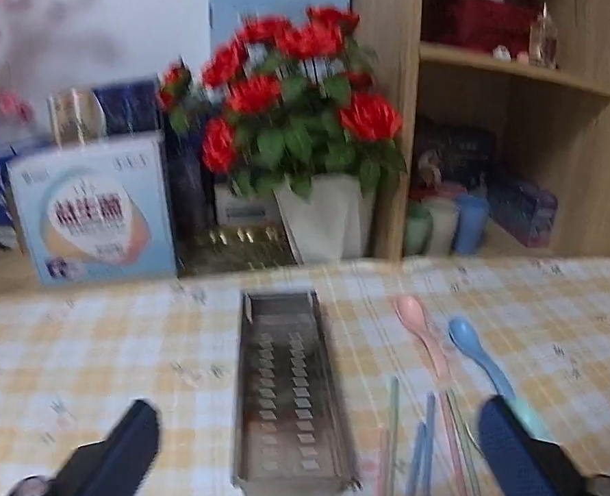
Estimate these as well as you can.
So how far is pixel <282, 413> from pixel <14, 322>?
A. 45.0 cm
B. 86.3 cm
A
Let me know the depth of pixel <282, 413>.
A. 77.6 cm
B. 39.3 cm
B
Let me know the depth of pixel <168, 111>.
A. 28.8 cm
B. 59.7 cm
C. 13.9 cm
B
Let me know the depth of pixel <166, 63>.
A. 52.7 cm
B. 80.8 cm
B
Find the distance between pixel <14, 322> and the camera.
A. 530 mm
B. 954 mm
A
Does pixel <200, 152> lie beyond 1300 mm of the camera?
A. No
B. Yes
A
